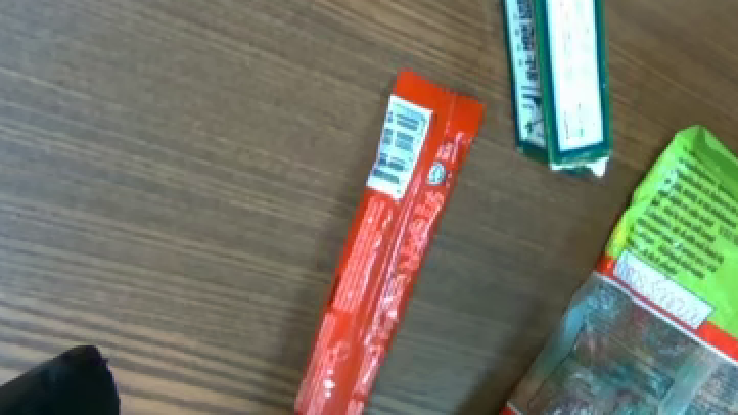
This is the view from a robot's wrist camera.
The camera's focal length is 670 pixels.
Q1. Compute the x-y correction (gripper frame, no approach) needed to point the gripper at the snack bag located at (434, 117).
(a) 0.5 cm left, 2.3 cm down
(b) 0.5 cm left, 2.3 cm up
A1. a

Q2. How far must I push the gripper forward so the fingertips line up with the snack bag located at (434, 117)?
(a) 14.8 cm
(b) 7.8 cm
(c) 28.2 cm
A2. a

